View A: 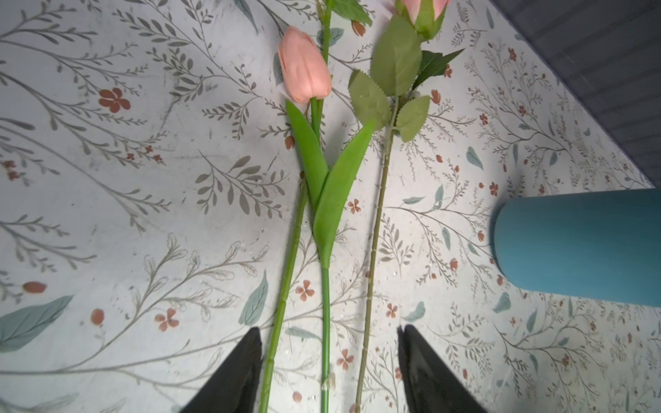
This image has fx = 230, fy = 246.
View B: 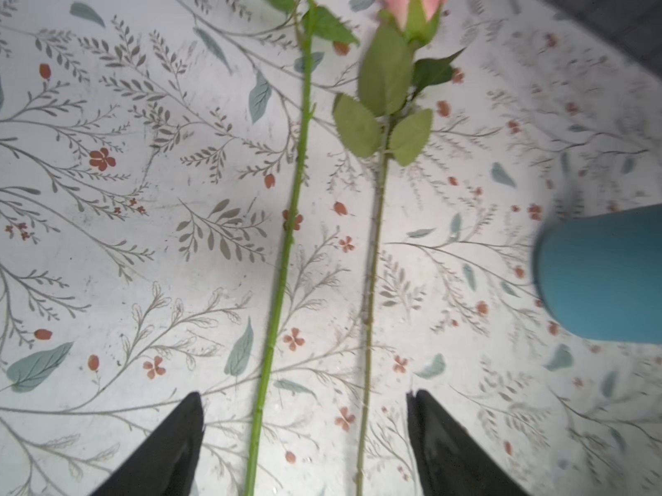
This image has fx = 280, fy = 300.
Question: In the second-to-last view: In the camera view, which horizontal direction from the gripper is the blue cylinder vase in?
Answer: Right

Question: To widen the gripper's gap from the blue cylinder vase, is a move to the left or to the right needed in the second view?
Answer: Left

